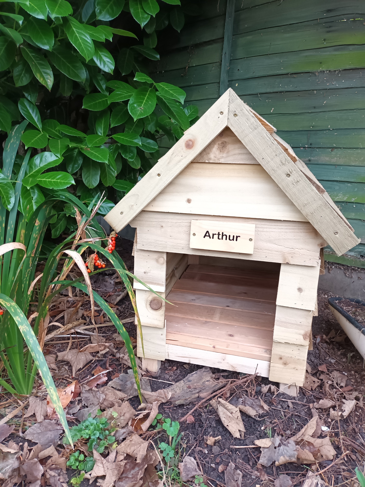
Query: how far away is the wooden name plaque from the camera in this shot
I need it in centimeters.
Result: Approximately 80.9 centimeters.
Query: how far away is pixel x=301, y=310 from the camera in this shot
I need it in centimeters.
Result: Approximately 83.3 centimeters.
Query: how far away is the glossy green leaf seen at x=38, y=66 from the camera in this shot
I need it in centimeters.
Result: Approximately 91.9 centimeters.
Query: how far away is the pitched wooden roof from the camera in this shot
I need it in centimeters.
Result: Approximately 73.1 centimeters.
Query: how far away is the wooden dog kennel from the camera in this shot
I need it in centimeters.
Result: Approximately 80.9 centimeters.
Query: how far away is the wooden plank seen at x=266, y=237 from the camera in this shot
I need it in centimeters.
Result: Approximately 79.6 centimeters.
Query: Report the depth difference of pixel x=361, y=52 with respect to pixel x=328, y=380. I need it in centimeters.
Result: Approximately 26.3 centimeters.
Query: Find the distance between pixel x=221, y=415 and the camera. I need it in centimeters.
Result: Approximately 84.6 centimeters.
